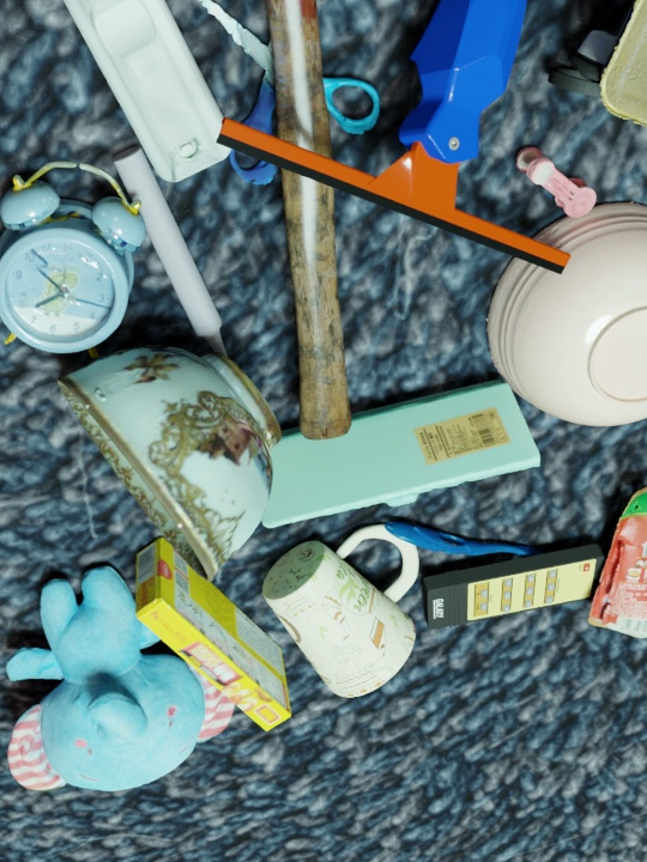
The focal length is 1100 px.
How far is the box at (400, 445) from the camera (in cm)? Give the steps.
Edge pixels: (264, 513), (537, 445)
Real span ≈ 19.0 cm
Span in pixels = √((537 − 264)² + (513 − 445)²) = 281 px
Distance from the camera = focal length × real span / span in pixels = 1100 × 19.0 / 281 = 74.4 cm
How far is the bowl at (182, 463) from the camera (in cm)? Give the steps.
Edge pixels: (71, 372), (217, 572)
Real span ≈ 15.8 cm
Span in pixels = √((217 − 71)² + (572 − 372)²) = 248 px
Distance from the camera = focal length × real span / span in pixels = 1100 × 15.8 / 248 = 70.1 cm
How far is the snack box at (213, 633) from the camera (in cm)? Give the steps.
Edge pixels: (136, 564), (290, 709)
Real span ≈ 15.7 cm
Span in pixels = √((290 − 136)² + (709 − 564)²) = 212 px
Distance from the camera = focal length × real span / span in pixels = 1100 × 15.7 / 212 = 81.5 cm
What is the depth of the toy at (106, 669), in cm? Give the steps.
Edge pixels: (18, 719), (230, 719)
Real span ≈ 15.9 cm
Span in pixels = 230 − 18 = 212 px
Distance from the camera = focal length × real span / span in pixels = 1100 × 15.9 / 212 = 82.5 cm
